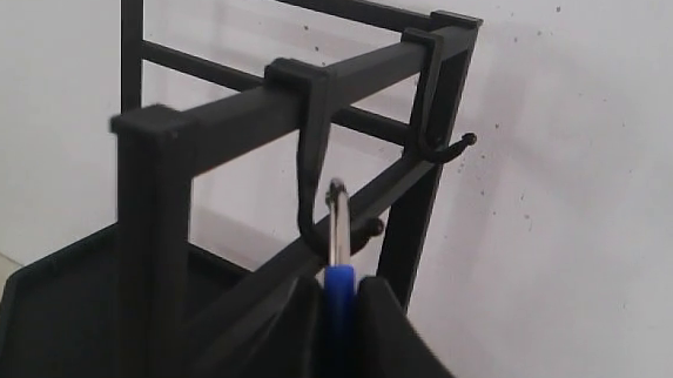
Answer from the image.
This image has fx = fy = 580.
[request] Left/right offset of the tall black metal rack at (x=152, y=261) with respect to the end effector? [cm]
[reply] Best guess: 3.5 centimetres left.
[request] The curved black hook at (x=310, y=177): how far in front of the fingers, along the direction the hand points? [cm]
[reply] 3.9 centimetres.
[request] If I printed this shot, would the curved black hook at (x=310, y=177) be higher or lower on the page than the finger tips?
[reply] The curved black hook at (x=310, y=177) is higher in the shot.
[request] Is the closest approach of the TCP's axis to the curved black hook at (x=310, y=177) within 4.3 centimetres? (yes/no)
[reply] Yes
